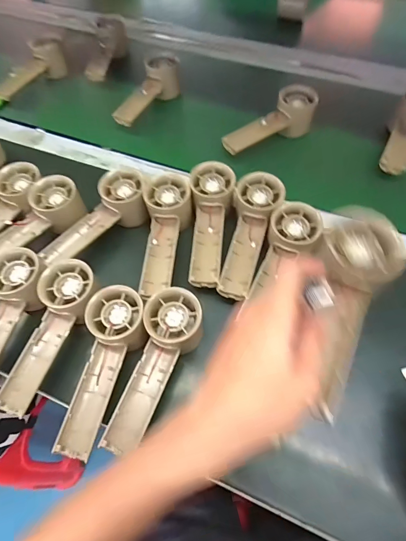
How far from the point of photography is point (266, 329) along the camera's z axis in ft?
0.649

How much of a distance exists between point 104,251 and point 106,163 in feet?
0.481

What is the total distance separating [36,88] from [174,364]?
0.599 meters

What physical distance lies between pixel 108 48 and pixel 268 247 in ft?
1.694

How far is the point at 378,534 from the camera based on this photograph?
0.265m

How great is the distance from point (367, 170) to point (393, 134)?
0.189 ft

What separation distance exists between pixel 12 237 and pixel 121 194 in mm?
148

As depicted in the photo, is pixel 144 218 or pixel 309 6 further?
pixel 309 6

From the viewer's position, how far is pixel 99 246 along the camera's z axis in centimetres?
44.0

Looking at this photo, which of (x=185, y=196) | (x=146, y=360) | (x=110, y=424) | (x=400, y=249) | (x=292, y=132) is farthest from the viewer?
(x=292, y=132)

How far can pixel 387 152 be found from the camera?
0.451m

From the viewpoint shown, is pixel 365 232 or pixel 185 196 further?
pixel 185 196

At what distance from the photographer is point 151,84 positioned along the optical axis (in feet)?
1.756

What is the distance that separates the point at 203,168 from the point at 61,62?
43.5cm

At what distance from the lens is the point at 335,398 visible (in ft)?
0.694

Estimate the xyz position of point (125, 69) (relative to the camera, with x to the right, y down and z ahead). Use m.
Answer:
(-0.160, -0.413, 0.651)

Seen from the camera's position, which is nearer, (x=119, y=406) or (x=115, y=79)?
(x=119, y=406)

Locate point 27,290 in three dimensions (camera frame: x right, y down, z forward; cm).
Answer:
(-19.3, 2.1, 34.6)

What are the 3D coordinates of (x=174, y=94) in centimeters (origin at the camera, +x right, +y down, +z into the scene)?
(-5.0, -31.3, 56.1)

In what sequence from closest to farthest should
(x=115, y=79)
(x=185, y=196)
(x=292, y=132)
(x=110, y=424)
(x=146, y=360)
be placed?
(x=110, y=424)
(x=146, y=360)
(x=185, y=196)
(x=292, y=132)
(x=115, y=79)

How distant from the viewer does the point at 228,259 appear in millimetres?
367

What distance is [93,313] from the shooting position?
0.318 meters

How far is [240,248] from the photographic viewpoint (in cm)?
37.5
